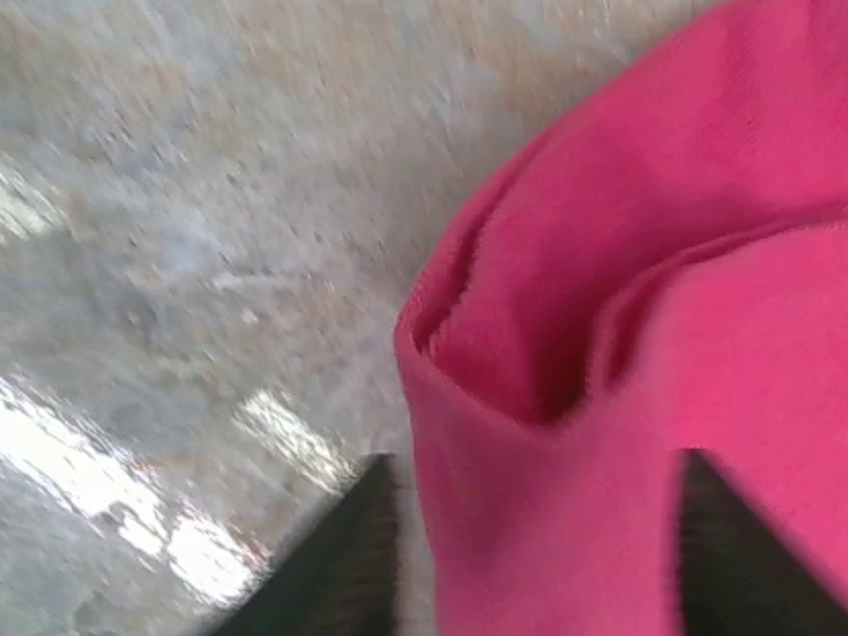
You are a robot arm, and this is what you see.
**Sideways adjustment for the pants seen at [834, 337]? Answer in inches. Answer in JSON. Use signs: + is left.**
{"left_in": -3.1}

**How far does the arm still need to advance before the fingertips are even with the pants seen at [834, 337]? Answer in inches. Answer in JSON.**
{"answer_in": 4.1}

